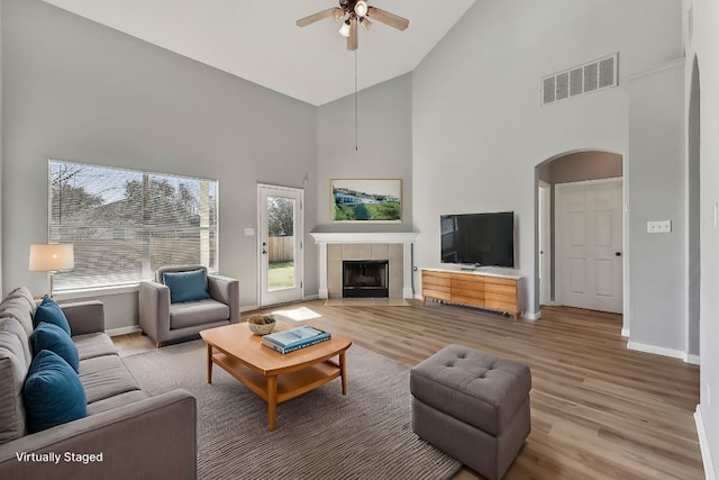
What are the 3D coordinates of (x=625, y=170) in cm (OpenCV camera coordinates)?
(299, -78, 366)

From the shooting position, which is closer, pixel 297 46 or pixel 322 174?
pixel 297 46

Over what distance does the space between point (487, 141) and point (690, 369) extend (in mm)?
3495

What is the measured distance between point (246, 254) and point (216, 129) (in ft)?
6.29

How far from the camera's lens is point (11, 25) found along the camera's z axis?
3.23m

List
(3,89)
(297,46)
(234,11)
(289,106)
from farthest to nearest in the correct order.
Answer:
(289,106)
(297,46)
(234,11)
(3,89)

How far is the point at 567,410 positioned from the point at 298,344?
1933 mm

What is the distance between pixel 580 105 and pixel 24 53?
620 centimetres

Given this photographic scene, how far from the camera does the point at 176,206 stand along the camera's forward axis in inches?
175

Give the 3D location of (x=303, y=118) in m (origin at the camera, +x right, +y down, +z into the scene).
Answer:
(-1.03, -2.25, 6.03)

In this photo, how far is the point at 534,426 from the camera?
6.82 ft

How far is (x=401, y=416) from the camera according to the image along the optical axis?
220 centimetres

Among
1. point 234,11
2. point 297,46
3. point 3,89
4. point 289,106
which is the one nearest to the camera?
point 3,89

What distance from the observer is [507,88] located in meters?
4.72

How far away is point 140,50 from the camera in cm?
404

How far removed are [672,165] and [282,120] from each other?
522cm

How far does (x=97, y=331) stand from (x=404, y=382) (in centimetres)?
268

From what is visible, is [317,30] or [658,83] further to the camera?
[317,30]

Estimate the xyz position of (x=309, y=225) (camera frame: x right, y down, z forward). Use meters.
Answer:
(-0.93, -0.27, 6.08)

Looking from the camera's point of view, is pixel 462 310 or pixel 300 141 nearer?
pixel 462 310

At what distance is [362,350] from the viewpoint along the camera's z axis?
3.40 metres

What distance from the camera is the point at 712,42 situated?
159 centimetres

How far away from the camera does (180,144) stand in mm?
4406
